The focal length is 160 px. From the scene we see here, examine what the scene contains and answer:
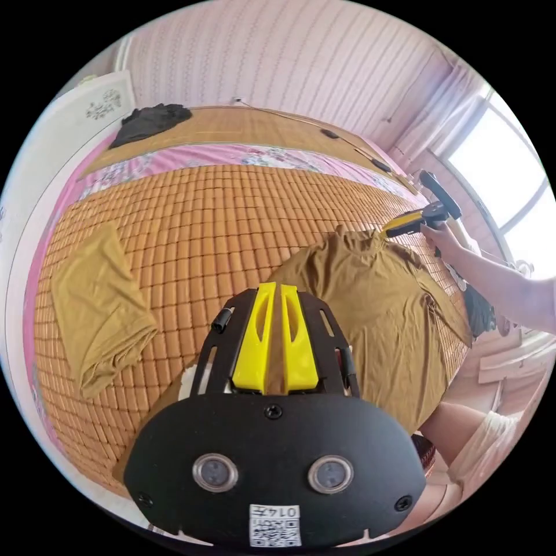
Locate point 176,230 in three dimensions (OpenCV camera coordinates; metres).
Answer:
(-0.204, -0.105, 0.276)

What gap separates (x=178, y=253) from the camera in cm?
26.0

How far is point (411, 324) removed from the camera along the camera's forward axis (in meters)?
0.34

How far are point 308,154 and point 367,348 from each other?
28.47 inches

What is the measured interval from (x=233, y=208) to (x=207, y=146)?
0.37m

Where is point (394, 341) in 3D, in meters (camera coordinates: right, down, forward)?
(0.263, 0.131, 0.305)

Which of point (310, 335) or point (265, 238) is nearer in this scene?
point (310, 335)

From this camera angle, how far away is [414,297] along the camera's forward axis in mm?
383

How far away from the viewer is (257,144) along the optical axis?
0.49 metres

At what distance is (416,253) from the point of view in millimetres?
442

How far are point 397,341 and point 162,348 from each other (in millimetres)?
463

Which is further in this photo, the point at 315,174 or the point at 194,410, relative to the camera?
the point at 315,174

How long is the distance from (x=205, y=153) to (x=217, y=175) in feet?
0.54

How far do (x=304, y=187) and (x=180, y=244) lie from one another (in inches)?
14.62

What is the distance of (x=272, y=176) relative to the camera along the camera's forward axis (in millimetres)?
417

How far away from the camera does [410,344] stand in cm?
31.4

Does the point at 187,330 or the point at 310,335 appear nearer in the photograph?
the point at 310,335

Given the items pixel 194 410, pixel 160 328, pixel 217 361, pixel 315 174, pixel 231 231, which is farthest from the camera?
pixel 315 174

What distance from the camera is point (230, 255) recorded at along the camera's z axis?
0.932ft

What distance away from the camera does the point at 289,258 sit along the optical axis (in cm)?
31.5

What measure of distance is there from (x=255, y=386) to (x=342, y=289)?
0.30 m

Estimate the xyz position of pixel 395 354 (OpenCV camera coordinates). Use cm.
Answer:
(26.0, 15.8, 29.2)

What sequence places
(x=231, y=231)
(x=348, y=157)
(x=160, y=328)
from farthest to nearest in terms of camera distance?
(x=348, y=157) → (x=231, y=231) → (x=160, y=328)
